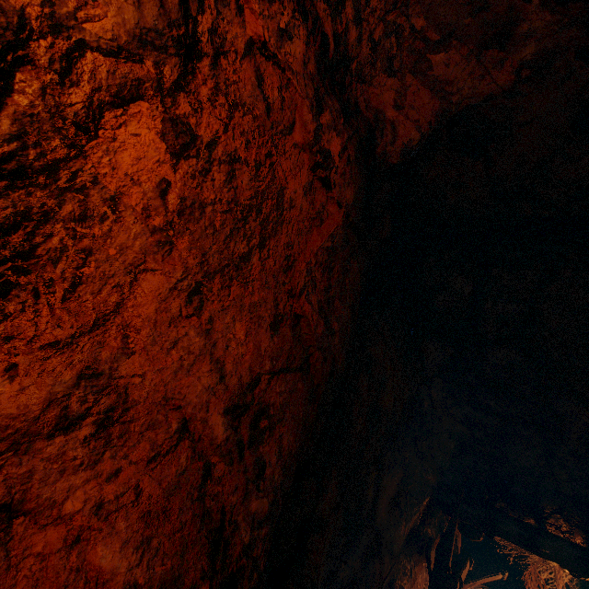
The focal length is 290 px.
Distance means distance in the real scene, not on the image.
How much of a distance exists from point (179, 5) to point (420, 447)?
18.7 ft

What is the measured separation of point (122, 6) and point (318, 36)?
1.39 m

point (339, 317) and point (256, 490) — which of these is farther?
point (339, 317)

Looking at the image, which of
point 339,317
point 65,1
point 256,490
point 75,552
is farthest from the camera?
point 339,317

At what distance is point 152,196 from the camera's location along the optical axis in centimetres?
130

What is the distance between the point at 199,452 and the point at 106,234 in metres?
1.01

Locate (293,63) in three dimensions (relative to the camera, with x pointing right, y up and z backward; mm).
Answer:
(-9, 1513, -1933)

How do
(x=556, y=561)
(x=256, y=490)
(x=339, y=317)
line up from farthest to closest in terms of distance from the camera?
(x=556, y=561)
(x=339, y=317)
(x=256, y=490)

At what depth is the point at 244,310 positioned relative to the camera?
63.9 inches

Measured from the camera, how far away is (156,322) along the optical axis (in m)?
1.34

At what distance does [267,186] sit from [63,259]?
1.09 m

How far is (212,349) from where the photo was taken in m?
1.46

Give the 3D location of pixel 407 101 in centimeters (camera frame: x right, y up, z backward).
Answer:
(99, 169, -258)

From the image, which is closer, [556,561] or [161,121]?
[161,121]

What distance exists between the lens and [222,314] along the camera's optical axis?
1.53 m

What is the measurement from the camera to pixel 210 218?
1.49m

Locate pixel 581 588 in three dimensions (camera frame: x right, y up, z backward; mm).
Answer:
(4860, -4984, -4992)

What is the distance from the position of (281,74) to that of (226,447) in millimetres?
2172

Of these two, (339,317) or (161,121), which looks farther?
(339,317)

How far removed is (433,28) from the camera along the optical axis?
2.42 meters

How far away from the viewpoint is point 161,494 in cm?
114

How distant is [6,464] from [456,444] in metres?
5.87

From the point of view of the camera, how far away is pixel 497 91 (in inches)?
98.1
